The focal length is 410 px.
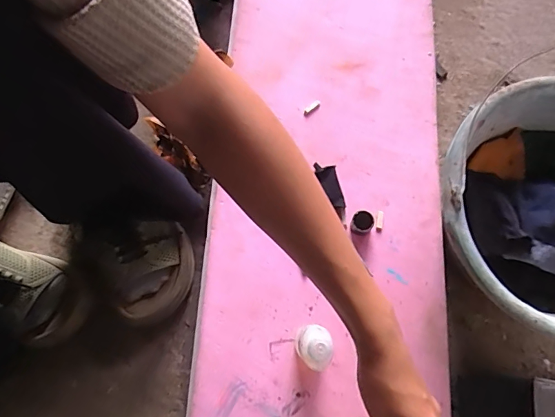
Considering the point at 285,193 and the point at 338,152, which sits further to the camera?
the point at 338,152

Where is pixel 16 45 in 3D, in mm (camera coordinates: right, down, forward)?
(-254, -158, 403)

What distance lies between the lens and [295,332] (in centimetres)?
45.3

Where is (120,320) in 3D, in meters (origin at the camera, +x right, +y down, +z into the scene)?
(-0.190, 0.136, 0.504)

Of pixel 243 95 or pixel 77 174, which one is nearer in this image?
pixel 243 95

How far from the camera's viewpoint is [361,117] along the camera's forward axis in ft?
1.723

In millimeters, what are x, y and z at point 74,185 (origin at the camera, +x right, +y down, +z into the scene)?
(-228, -26, 466)

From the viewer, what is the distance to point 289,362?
44.6 centimetres

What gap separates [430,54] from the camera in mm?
548

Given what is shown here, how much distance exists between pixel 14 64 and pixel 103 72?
0.861 ft

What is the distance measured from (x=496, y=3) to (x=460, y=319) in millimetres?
480

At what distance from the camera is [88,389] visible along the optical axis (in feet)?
1.626

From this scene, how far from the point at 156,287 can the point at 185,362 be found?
9.7 cm

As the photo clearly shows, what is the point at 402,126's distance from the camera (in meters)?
0.521

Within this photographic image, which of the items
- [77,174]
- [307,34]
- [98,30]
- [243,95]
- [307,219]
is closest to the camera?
[98,30]

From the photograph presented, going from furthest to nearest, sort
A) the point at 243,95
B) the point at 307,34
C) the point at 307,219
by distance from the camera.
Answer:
the point at 307,34, the point at 307,219, the point at 243,95

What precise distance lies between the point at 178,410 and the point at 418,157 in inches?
16.38

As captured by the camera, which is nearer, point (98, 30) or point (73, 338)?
point (98, 30)

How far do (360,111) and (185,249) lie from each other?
280 mm

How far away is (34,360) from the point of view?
50.3cm

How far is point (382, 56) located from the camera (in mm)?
556

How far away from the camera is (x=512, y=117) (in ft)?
1.461

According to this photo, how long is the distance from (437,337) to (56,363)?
44.6cm
